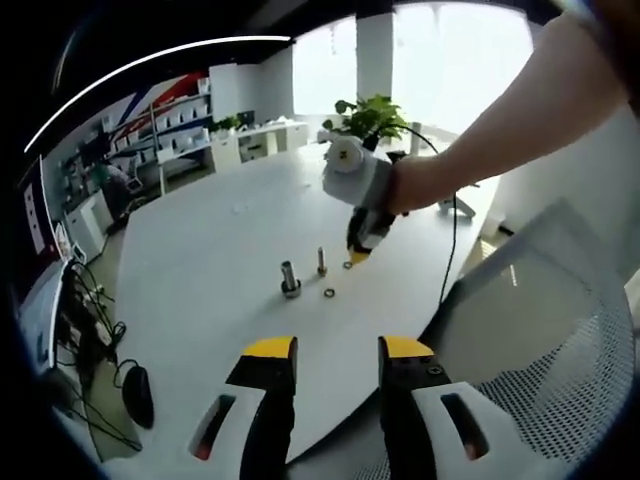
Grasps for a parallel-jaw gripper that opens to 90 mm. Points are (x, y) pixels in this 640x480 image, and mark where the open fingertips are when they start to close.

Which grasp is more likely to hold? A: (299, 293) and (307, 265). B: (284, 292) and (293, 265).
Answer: B

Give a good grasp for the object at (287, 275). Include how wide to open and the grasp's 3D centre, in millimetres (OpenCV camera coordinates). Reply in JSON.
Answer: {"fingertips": [[272, 281], [306, 275]], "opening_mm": 59, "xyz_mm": [-75, 55, 342]}

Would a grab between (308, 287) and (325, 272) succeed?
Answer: No

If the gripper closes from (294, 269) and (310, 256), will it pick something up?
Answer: No

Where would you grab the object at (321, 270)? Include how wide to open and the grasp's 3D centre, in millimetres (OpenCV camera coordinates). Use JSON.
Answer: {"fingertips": [[308, 268], [333, 257]], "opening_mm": 52, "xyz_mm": [-25, 31, 385]}

